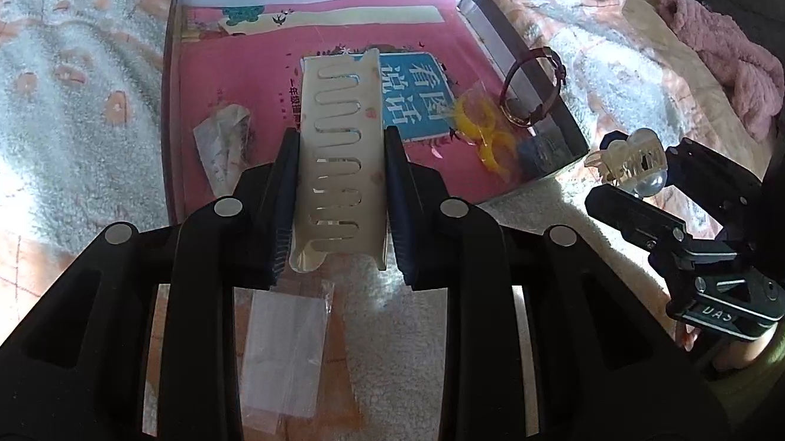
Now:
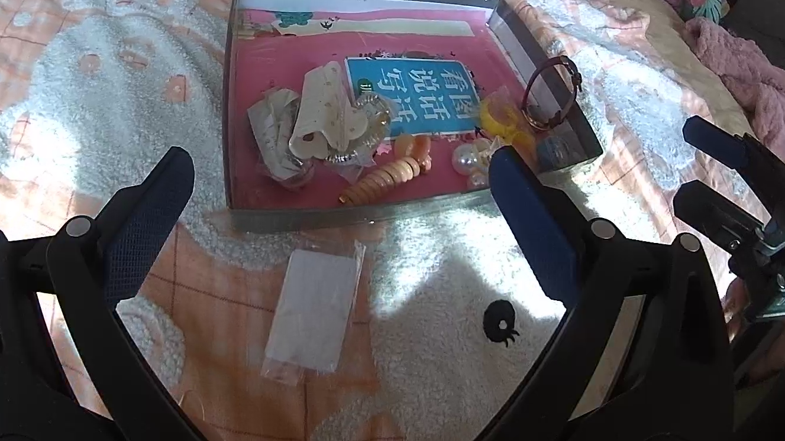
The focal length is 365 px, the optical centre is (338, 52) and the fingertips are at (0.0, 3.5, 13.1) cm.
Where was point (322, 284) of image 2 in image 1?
[290, 327]
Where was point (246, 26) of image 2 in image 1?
[191, 27]
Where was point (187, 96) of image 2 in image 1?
[128, 115]
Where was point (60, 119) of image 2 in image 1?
[0, 152]
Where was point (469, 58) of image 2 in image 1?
[439, 48]
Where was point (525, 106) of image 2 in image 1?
[503, 100]
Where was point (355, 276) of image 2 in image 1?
[325, 316]
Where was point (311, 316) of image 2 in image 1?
[282, 360]
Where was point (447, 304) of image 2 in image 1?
[428, 333]
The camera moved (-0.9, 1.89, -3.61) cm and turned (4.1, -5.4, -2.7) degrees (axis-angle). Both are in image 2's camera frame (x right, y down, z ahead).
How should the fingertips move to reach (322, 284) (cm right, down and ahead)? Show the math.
In image 1: (290, 327)
Lens distortion: too large to triangulate
Depth ≈ 17.0 cm
Right of the camera ≈ -0.9 cm
Down from the camera ≈ 12.7 cm
Offset = (right, down, depth) − fingertips = (-0.9, 12.7, 17.0) − (0.0, 3.5, 13.1) = (-0.9, 9.2, 3.9) cm
Is that point where the fingertips would close? no
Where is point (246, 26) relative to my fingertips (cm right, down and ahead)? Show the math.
In image 1: (191, 27)
Lens distortion: too large to triangulate
Depth ≈ 33.4 cm
Right of the camera ≈ -8.6 cm
Down from the camera ≈ -2.4 cm
Offset = (right, down, depth) − fingertips = (-8.6, -2.4, 33.4) − (0.0, 3.5, 13.1) = (-8.6, -5.9, 20.3) cm
Is that point where the fingertips would close? no
